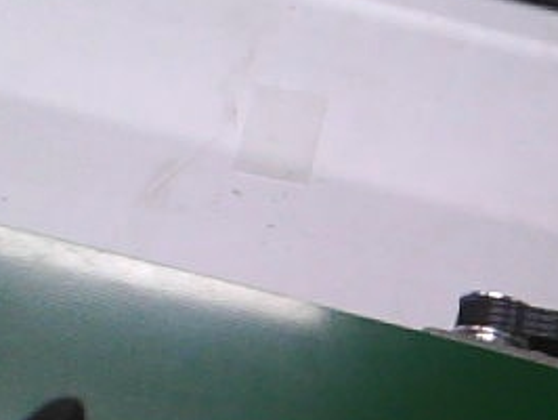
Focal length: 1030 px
- lens-to-surface at (309, 341) distance: 30.3 cm
- the surface at (40, 360) camera range: 30.1 cm
- the surface at (294, 148) depth: 40.4 cm
- depth of the surface at (525, 192): 39.6 cm
- the surface at (506, 57) camera depth: 42.2 cm
- the surface at (40, 360) to the surface at (525, 192) dist: 19.5 cm
- depth at the surface at (556, 213): 39.2 cm
